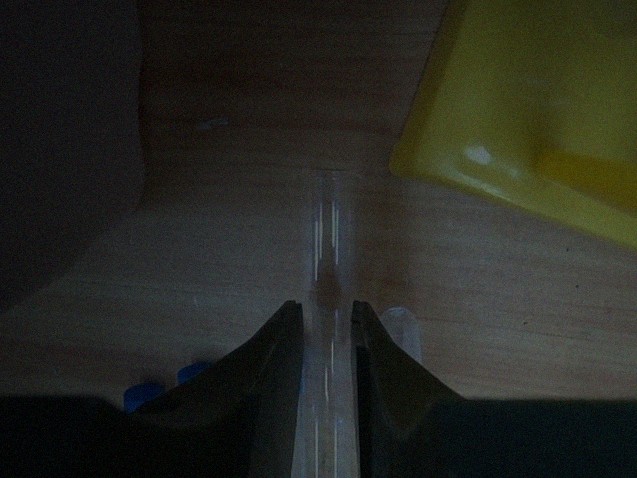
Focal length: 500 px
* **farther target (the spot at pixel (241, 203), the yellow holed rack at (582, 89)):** the spot at pixel (241, 203)
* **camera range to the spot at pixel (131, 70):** 148 mm
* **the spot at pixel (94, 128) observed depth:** 129 mm
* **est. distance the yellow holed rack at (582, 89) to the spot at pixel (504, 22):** 26 mm
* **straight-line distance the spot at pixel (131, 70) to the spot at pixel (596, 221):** 136 mm
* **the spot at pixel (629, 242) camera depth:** 129 mm
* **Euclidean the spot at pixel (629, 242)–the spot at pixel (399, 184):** 64 mm
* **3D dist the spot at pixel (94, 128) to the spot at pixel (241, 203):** 46 mm
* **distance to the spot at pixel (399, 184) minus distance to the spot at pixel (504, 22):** 27 mm
